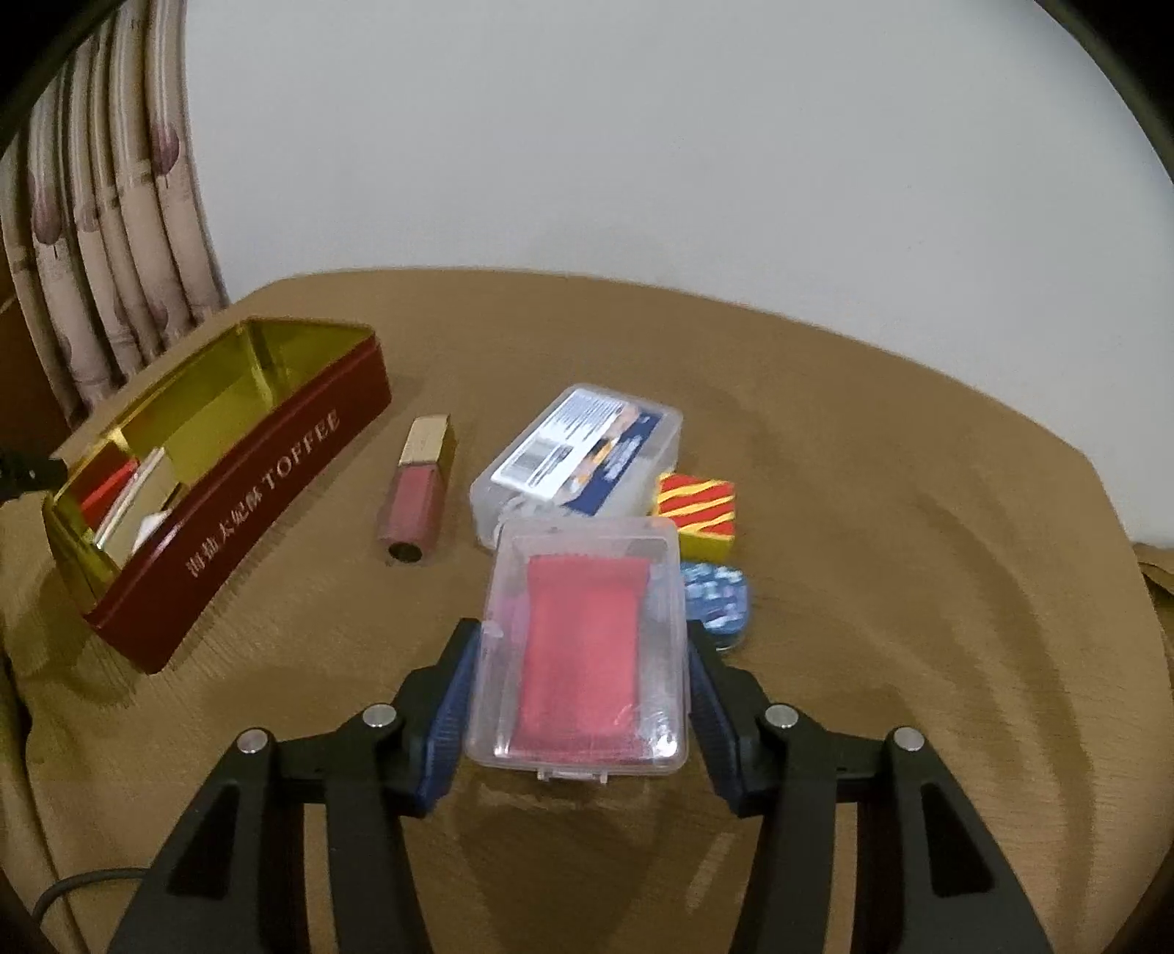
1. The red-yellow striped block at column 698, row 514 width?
Close to 2.8 centimeters.
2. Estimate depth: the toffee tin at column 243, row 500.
The toffee tin at column 243, row 500 sits about 16.6 centimeters away.
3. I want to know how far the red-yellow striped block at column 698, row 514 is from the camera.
About 15.4 centimeters from the camera.
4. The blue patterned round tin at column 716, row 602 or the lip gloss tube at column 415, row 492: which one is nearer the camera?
The closer one is the blue patterned round tin.
